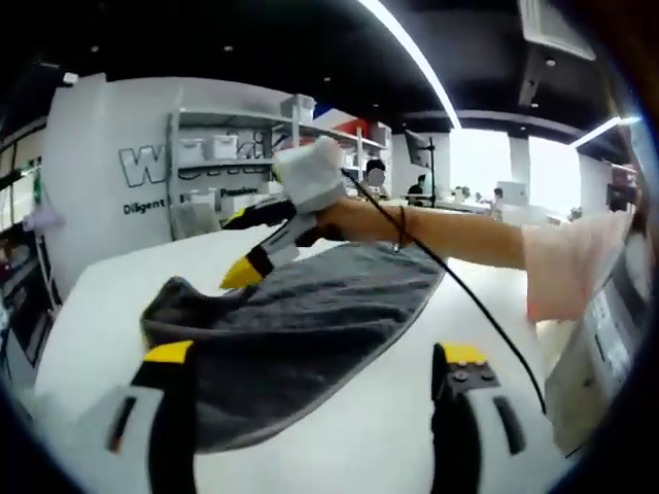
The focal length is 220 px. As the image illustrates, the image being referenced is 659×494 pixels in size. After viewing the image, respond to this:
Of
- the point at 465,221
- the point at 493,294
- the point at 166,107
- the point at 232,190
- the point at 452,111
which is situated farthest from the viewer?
the point at 452,111

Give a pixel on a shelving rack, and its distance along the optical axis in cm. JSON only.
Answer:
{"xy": [221, 154], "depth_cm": 179.7}

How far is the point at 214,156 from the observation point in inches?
68.77

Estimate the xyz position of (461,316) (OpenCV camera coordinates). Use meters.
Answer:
(0.223, 0.113, 0.284)

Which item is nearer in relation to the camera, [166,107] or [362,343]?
[362,343]

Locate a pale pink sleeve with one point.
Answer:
(566, 268)

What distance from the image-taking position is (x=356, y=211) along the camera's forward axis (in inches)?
10.27

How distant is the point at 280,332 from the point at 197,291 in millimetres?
145

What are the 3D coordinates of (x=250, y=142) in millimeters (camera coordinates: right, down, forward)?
(-1038, -1483, 2702)

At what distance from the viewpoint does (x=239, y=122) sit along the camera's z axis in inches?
88.19

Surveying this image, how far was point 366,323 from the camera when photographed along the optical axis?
0.930 ft

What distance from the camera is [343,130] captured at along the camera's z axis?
4.293 m

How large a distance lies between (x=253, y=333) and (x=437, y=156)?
6123 millimetres

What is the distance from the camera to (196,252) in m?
0.636

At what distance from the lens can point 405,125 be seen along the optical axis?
16.299 ft

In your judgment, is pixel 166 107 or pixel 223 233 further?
pixel 166 107

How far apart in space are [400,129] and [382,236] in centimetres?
614.5

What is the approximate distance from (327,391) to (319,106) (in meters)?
4.564

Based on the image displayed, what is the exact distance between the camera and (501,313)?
267 mm
